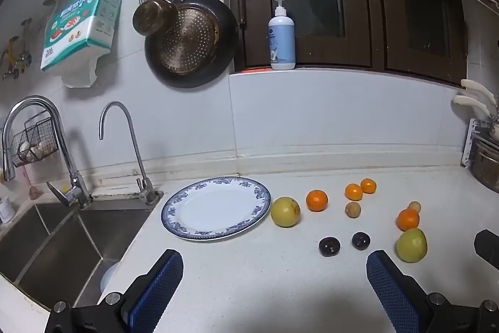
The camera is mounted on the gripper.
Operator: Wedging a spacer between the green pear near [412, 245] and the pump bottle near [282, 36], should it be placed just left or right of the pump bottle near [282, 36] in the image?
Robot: right
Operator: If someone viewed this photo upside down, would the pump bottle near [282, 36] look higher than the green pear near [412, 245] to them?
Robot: no
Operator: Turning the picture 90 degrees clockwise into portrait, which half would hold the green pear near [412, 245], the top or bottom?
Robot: bottom
